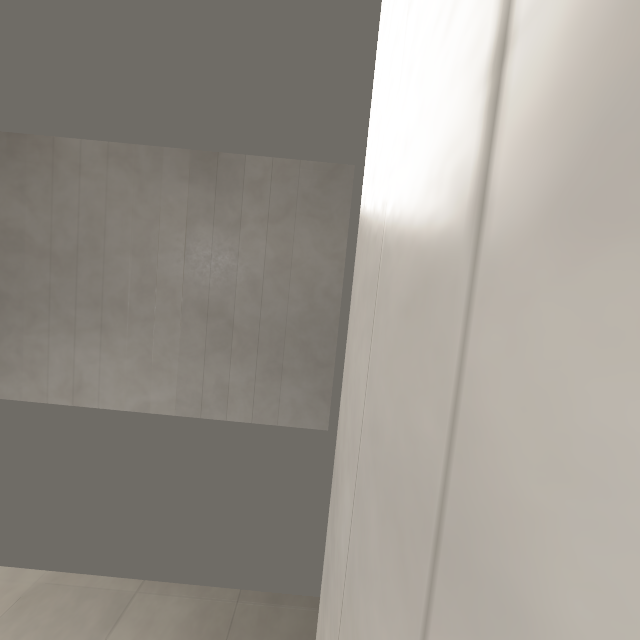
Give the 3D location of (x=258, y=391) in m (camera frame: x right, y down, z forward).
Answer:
(-0.713, 0.829, 2.631)

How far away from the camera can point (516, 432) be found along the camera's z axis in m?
0.08

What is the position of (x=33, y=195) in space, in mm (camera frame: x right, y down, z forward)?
(-3176, -1380, 2516)

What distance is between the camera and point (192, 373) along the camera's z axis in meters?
2.62

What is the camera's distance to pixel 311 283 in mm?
2553

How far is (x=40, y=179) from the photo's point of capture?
2.50m

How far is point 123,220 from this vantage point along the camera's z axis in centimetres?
252.6

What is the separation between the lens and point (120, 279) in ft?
8.41

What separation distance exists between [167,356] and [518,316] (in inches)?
124.03

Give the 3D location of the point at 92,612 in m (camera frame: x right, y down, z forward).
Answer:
(-1.002, 1.288, 0.999)

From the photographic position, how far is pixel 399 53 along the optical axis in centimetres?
31.7

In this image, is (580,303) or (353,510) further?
(353,510)

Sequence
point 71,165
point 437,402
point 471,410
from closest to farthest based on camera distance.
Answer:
point 471,410 < point 437,402 < point 71,165

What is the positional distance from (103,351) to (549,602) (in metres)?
3.62

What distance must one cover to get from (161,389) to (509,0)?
10.908 ft

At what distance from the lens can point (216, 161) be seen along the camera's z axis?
8.140 feet

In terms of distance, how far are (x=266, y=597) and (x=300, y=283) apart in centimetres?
228.2

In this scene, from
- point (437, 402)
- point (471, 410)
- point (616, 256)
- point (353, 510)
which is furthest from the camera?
point (353, 510)

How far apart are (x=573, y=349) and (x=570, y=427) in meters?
0.02

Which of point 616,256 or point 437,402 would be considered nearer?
point 616,256

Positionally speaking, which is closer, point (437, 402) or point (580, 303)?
point (580, 303)

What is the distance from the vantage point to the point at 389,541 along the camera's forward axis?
188 millimetres

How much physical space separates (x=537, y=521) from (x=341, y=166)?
2.97 metres
